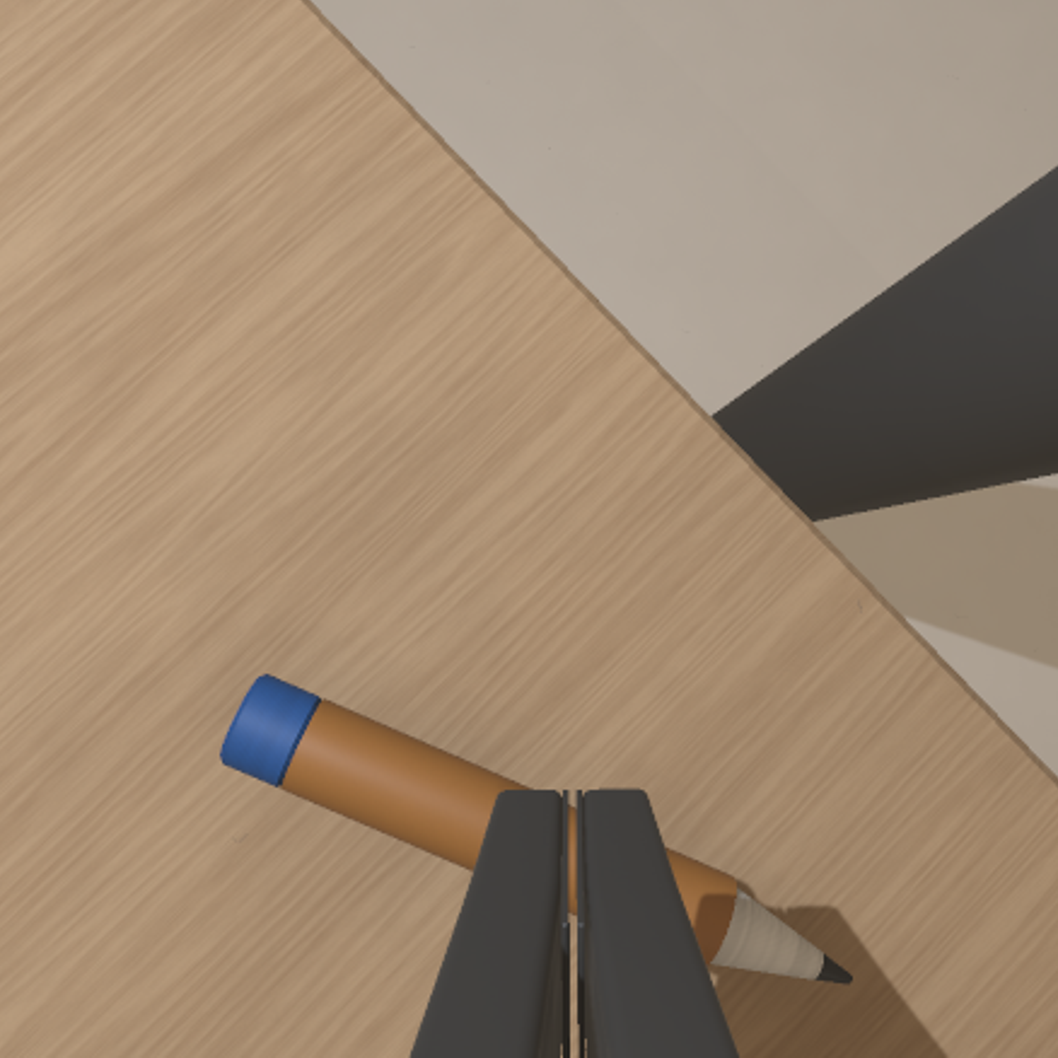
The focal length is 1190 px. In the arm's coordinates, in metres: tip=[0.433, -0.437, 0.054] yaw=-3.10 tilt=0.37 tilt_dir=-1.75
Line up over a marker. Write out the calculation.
Marker: pixel (457, 815)
Going straight down, the gripper lands at: (533, 759)
Gap right in the image ≈ -0.015 m
Gap up in the image ≈ -0.007 m
Image right, in the arm's axes = (cos(yaw), sin(yaw)) = (cos(-3.10), sin(-3.10)) = (-0.999, -0.042)
Image up, in the arm's axes = (-sin(yaw), cos(yaw)) = (0.042, -0.999)
Move = gap right × image right + gap up × image up = -0.015 × (-0.999, -0.042) + (-0.007) × (0.042, -0.999) = (0.015, 0.008) m
Target = tip + move = (0.433, -0.437) + (0.015, 0.008) = (0.448, -0.429) m
Length of the move = √(0.015² + 0.008²) = 0.017 m
Already lined up (within 0.02 m)? 0.017 < 0.02, so yes
